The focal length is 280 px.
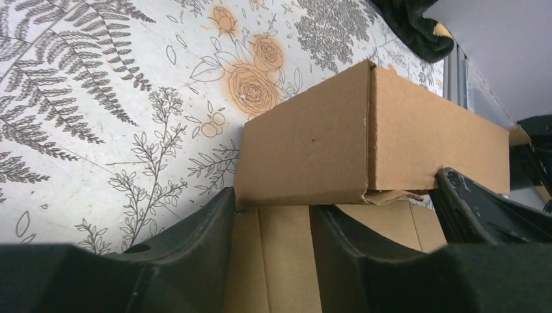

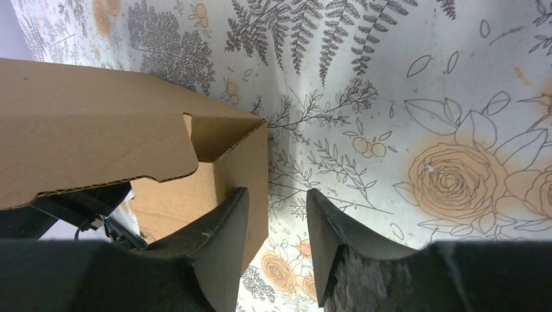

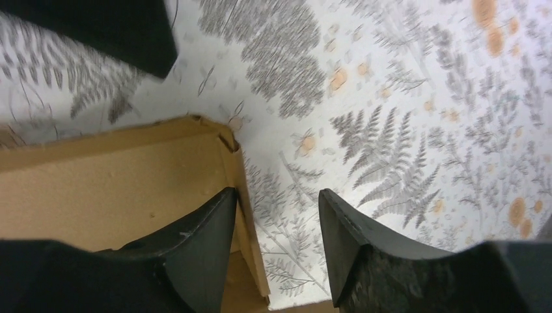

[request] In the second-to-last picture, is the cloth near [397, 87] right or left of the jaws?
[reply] right
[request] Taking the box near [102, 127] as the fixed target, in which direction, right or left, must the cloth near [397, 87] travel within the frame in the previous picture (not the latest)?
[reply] left
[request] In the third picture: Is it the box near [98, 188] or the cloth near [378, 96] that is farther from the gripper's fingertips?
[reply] cloth
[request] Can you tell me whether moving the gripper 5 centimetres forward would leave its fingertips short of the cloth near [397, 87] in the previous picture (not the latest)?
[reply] No
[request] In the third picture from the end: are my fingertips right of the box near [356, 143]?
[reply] No
